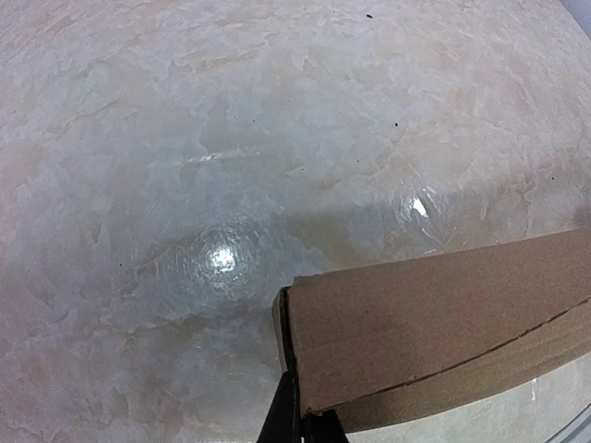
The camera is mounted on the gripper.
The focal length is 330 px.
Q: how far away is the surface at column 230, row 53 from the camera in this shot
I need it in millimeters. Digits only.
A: 239
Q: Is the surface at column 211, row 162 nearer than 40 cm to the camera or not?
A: yes
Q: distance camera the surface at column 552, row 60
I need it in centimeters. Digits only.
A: 28.8
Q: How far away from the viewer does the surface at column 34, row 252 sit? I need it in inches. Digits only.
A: 7.2
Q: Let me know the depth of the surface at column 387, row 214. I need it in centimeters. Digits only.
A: 21.0
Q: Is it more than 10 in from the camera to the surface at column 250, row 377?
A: no
